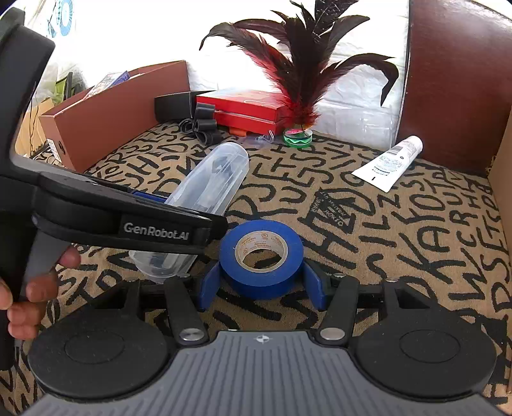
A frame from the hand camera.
Input: Were this image turned on its side counterclockwise, would the blue tape roll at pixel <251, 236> be shown above or below the white tube?
Output: Below
Input: Where should a robot be, left or right of the cardboard box at pixel <88, 129>, to pull it away from the side edge of the picture it's nearest?
Output: Right
Input: In top-left-origin pixel coordinates, would checking whether the y of the white tube exceeds the y of the blue tape roll return true?
Output: No
Input: Suppose we store range-from-camera for the white tube and the blue tape roll. Which gets the maximum of the two ranges, the white tube or the blue tape roll?
Output: The white tube
Input: If this shot were displayed unmirrored, unlike a selfie preview, is the blue tape roll on the right or left of the white tube?
Output: Left
Input: Suppose the image is a map with north at the top. Is the white tube north of the blue tape roll?
Output: Yes
